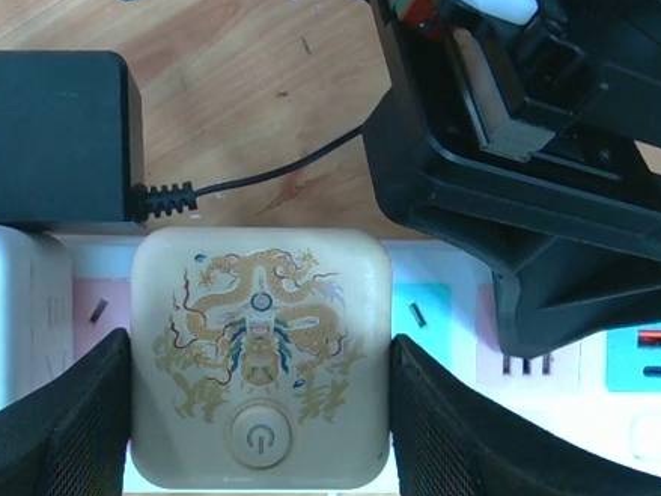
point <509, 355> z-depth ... 192 mm
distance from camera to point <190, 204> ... 171 mm
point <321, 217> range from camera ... 229 mm
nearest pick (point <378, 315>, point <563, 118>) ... point <563, 118>
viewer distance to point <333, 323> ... 136 mm
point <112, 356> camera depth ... 122 mm
